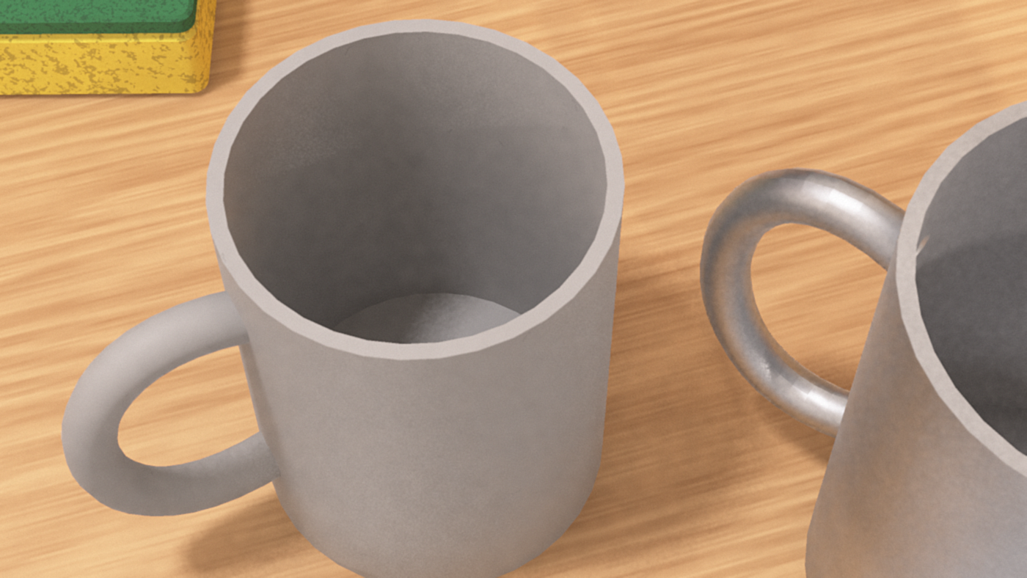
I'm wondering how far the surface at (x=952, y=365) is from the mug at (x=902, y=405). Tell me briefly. roughly 9.1cm
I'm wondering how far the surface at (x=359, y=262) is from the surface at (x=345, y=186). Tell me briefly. roughly 2.9cm
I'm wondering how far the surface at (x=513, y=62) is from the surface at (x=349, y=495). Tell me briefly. roughly 8.7cm
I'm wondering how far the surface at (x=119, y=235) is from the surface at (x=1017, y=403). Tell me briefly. roughly 20.5cm
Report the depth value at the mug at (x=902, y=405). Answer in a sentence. It's about 29.8cm away.
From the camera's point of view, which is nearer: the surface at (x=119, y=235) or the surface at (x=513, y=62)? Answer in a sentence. I'd say the surface at (x=513, y=62).
